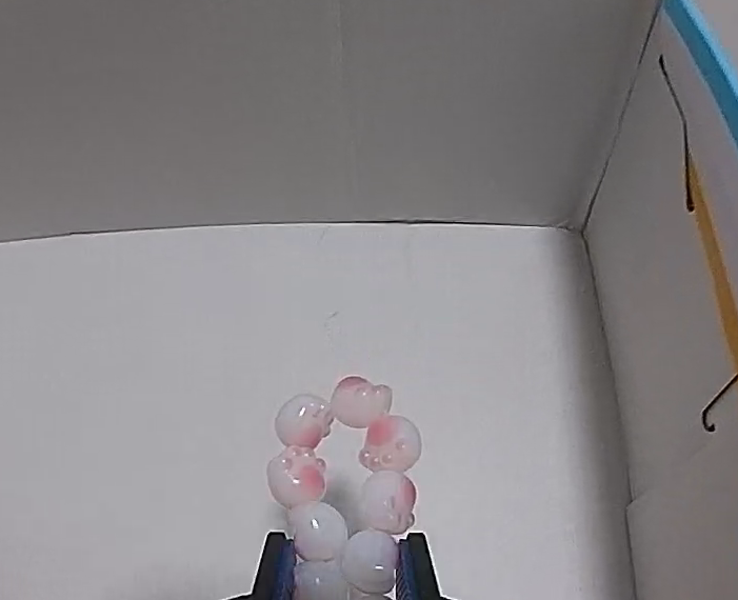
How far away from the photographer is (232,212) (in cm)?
25.0

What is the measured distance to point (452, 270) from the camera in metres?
0.24

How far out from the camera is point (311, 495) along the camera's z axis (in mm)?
114

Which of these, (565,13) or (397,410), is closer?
(565,13)

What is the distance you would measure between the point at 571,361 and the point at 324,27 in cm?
13.8

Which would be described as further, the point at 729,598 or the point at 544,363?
the point at 544,363

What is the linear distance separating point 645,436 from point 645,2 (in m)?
0.13

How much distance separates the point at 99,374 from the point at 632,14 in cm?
21.5

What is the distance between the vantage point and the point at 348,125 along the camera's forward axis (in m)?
0.21

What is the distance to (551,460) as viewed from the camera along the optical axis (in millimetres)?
199

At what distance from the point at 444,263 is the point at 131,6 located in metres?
0.14

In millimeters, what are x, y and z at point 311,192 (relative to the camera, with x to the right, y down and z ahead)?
(-21, -41, 242)

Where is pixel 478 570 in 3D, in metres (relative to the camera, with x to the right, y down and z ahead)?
(0.033, 0.080, 0.180)

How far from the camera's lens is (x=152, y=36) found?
18.2 cm

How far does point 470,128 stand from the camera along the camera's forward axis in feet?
0.70

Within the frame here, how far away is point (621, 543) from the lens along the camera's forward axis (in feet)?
0.60

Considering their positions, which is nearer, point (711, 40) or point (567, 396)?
point (711, 40)
